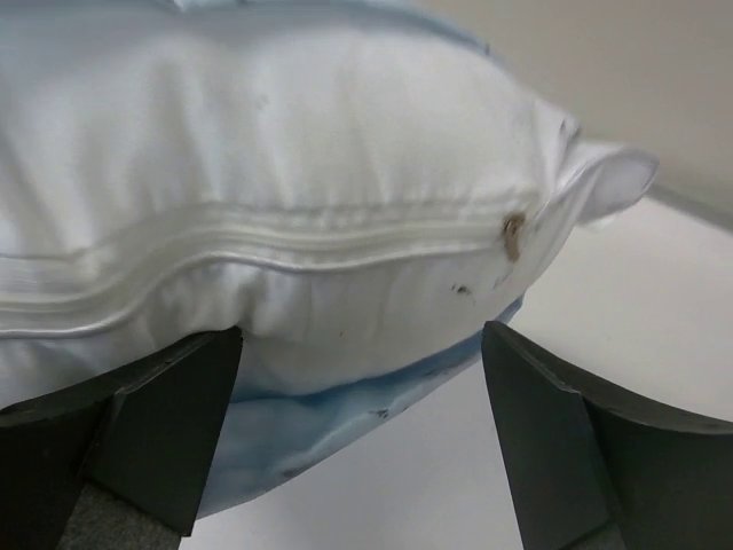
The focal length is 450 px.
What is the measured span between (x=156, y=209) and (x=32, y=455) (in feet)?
0.273

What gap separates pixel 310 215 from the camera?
0.141 meters

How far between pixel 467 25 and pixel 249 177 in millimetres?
489

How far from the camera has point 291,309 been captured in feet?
0.468

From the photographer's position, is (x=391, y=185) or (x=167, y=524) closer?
(x=167, y=524)

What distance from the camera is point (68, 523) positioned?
7.0cm

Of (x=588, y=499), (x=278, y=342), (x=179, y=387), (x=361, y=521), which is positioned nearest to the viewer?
(x=588, y=499)

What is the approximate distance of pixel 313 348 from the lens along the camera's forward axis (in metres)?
0.156

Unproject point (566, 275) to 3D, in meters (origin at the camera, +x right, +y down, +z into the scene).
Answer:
(0.226, 0.005, 0.534)

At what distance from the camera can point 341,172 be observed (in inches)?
5.86

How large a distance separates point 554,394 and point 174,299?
0.103 m

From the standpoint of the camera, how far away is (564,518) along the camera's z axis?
0.273 ft

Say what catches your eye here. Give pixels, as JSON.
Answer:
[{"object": "blue pillowcase", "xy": [309, 424]}, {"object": "white pillow", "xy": [286, 149]}]

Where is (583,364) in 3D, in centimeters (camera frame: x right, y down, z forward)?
(22.8, 10.3, 49.4)

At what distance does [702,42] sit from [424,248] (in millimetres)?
456

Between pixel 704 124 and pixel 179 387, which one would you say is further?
pixel 704 124

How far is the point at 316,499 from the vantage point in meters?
0.441

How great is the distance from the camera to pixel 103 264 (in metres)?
0.121
